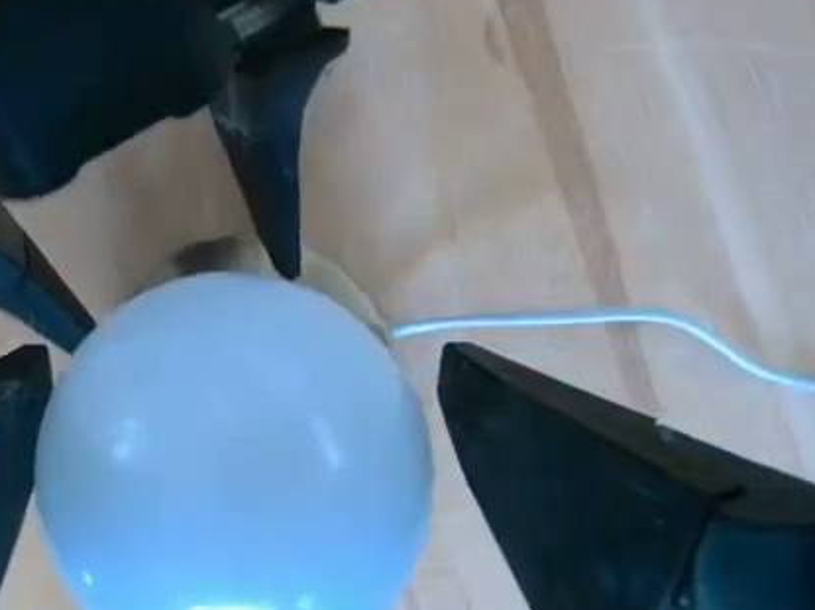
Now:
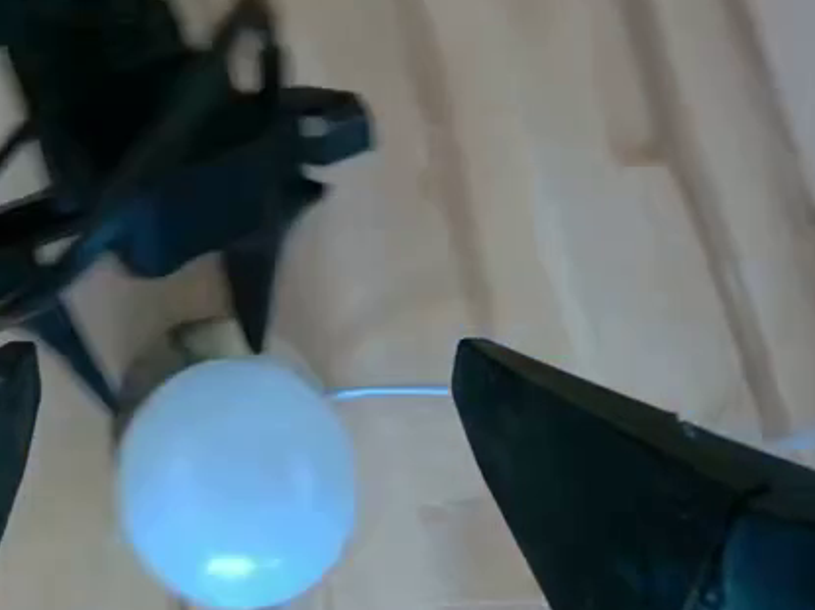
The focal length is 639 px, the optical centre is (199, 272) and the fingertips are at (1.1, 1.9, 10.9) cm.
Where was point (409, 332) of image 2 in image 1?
[488, 242]
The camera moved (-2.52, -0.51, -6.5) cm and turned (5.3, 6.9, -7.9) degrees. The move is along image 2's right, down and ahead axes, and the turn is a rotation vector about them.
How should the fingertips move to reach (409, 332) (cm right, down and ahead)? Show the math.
Same point in image 1: (488, 242)
Lens distortion: small
Without the rotation = (488, 242) rotated by (-5.3, -6.9, 7.9) degrees = (398, 334)
Shift in x = 398 - 409 = -11 px
Pixels from centre = 398 - 199 = 199 px
Depth = (focal length * move right - pixels from centre * move ahead) / shift = (639 * (-2.52) - 199 * (-6.5)) / (-11) = (-1610.28 - (-1293.5)) / (-11) = -316.78 / (-11) = 28.8 cm
Right of the camera = (x - centre x) * depth / focal length = (409 - 199) * 28.8 / 639 = 9.5 cm
Down from the camera = (y - centre y) * depth / focal length = (332 - 272) * 28.8 / 639 = 2.7 cm
Offset = (right, down, depth) - fingertips = (9.5, 2.7, 28.8) - (1.1, 1.9, 10.9) = (8.4, 0.8, 17.9) cm
Between the fingers? no
